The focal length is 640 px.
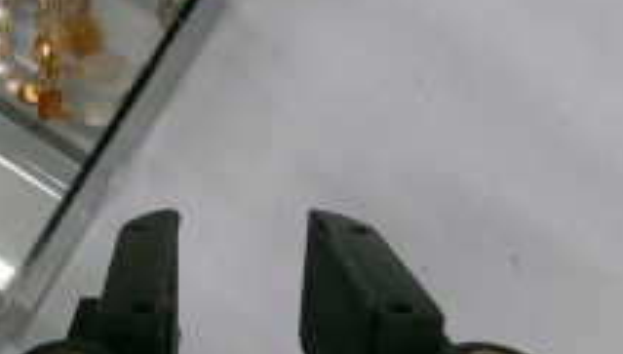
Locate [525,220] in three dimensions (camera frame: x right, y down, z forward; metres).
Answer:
(0.056, 0.012, 0.184)

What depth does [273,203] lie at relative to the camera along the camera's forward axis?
0.173 metres

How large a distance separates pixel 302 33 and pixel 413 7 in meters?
0.029

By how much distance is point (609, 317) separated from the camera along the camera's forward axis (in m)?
0.188

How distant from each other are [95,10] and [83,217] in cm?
5.5

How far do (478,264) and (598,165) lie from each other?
4.0 centimetres

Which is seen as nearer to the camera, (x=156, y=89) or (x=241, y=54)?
(x=156, y=89)

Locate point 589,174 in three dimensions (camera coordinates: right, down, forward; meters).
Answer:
(0.072, 0.000, 0.186)

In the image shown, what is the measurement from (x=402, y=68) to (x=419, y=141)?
2.0cm

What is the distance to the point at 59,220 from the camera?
12.4cm

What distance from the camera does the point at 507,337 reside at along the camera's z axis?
7.24 inches

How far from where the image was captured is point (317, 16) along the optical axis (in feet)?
0.573

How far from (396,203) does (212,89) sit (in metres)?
0.058

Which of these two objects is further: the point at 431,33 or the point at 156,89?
the point at 431,33

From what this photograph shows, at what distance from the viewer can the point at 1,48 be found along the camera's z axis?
0.524ft

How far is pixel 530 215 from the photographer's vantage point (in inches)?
7.25

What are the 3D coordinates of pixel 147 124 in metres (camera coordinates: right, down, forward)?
(-0.044, -0.014, 0.168)

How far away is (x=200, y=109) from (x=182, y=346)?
0.065 meters

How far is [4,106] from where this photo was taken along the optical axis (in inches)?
6.37

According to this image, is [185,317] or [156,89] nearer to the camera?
[156,89]

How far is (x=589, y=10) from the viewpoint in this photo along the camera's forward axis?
18.5 centimetres
